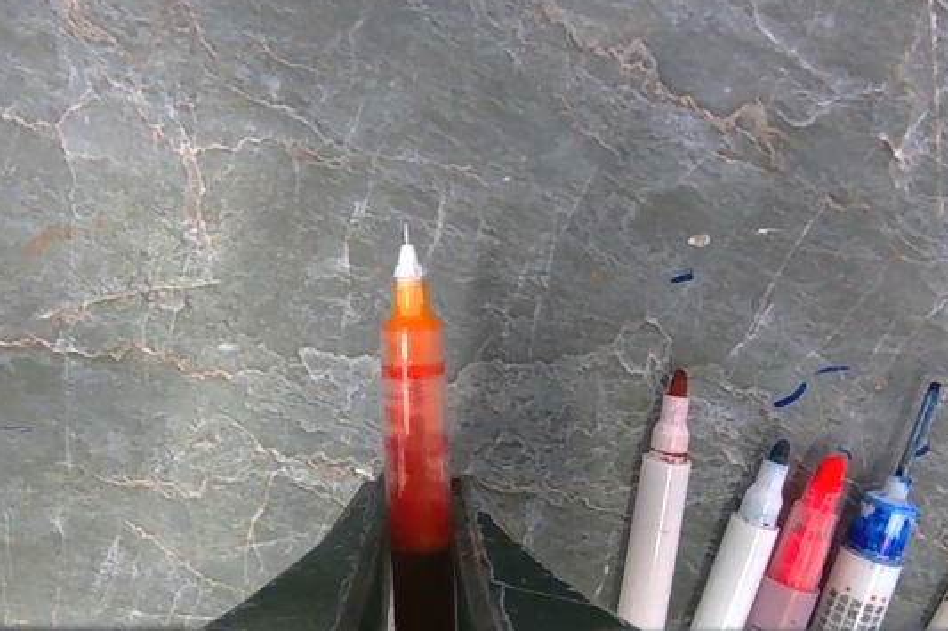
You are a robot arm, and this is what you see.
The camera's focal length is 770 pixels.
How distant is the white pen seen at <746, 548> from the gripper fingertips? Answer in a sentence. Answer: The distance separating the white pen seen at <746, 548> from the fingertips is 63mm.
